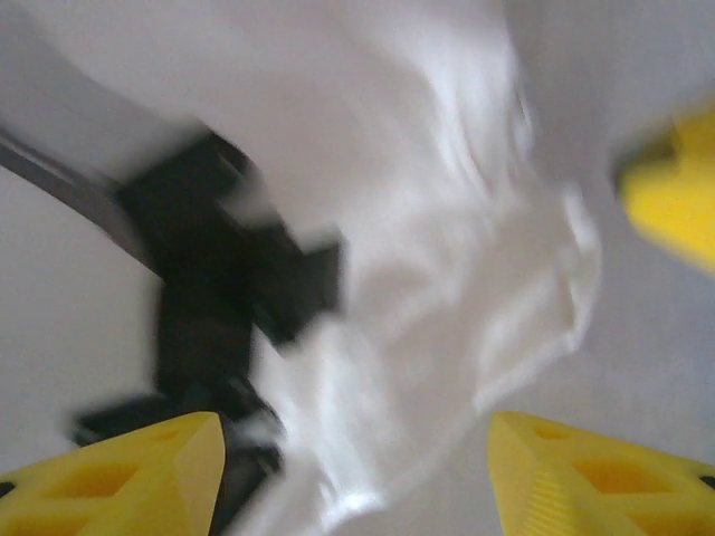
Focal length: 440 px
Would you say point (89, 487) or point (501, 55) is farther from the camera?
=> For point (89, 487) versus point (501, 55), the deeper object is point (501, 55).
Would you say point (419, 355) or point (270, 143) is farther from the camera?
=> For point (419, 355) versus point (270, 143), the deeper object is point (419, 355).
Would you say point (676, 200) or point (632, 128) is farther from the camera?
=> For point (676, 200) versus point (632, 128), the deeper object is point (632, 128).
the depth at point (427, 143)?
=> Point (427, 143) appears at a camera distance of 214 mm.
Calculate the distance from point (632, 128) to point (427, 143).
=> The segment joining point (632, 128) and point (427, 143) has a length of 193 mm.
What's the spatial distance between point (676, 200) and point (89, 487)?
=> As the crow flies, point (676, 200) to point (89, 487) is 162 mm.
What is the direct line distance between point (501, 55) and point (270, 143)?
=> The distance from point (501, 55) to point (270, 143) is 152 mm.
